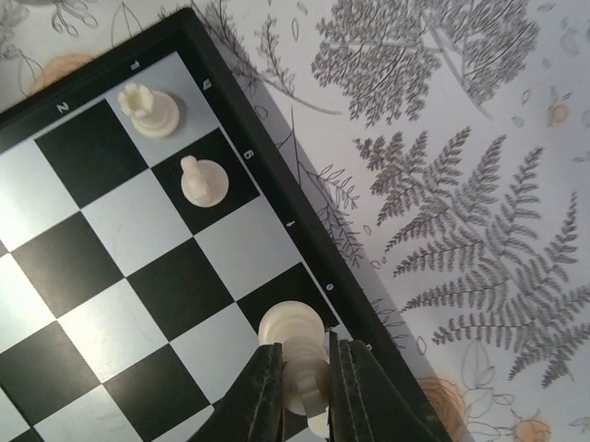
Is it more than 0.4 m from the camera to the point at (11,20)? Write 1 for yes and 0 for no. -> 0
Range to the point at (422,405)? Tell me briefly. -> Somewhere near 0.173 m.
Measure how far the point at (316,43) and the point at (503,259) are from each other. Tell me briefly. -> Roughly 0.134 m.
